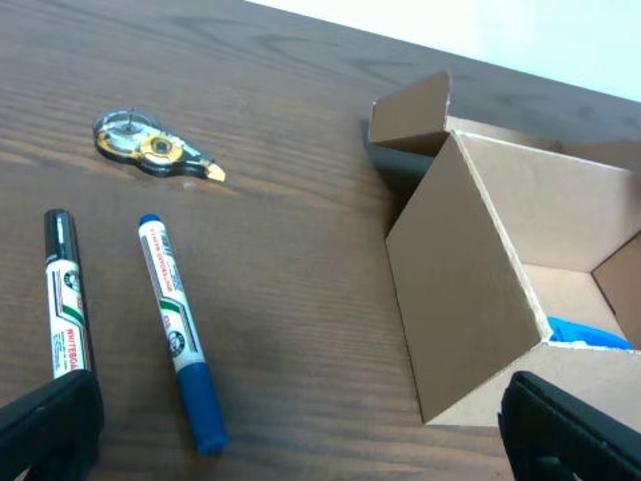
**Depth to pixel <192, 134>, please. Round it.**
34 cm.

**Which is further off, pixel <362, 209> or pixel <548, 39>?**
Pixel <548, 39>.

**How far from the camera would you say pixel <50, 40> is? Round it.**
36 cm.

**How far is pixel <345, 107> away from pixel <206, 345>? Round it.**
29 cm.

